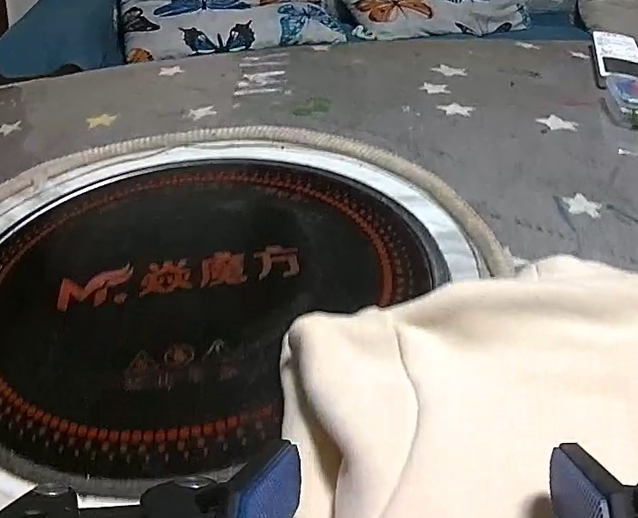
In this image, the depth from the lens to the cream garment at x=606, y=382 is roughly 18.9 cm.
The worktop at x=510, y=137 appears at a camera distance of 39.4 cm.
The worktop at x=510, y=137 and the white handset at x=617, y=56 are 22.2 cm apart.
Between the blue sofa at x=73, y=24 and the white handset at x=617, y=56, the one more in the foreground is the white handset.
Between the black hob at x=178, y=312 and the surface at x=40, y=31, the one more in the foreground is the black hob at x=178, y=312.
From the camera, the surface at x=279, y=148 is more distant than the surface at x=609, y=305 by 17.5 cm.
